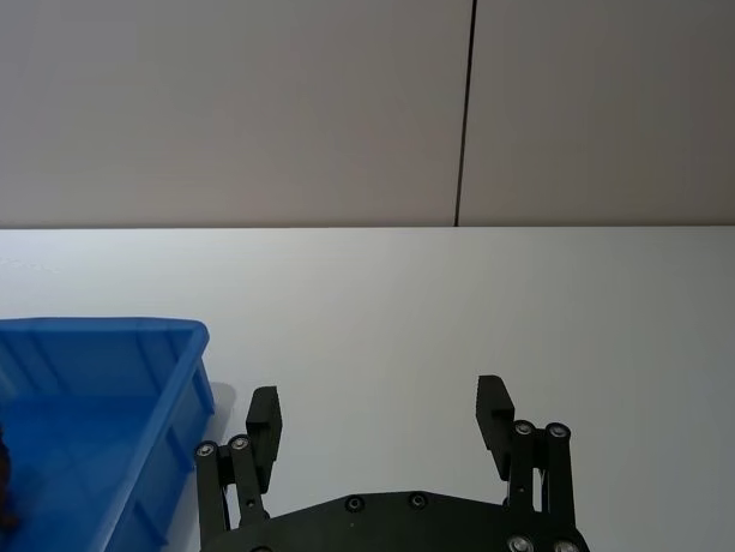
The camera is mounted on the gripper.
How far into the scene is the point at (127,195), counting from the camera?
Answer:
About 564 mm.
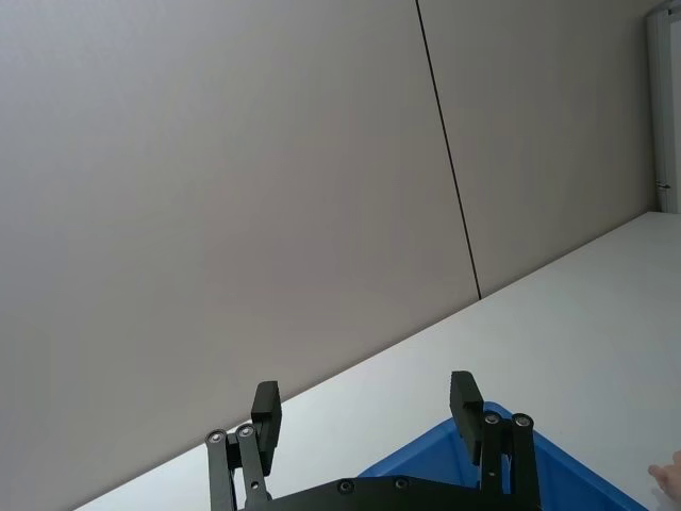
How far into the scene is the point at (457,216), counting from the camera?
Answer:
About 636 mm.
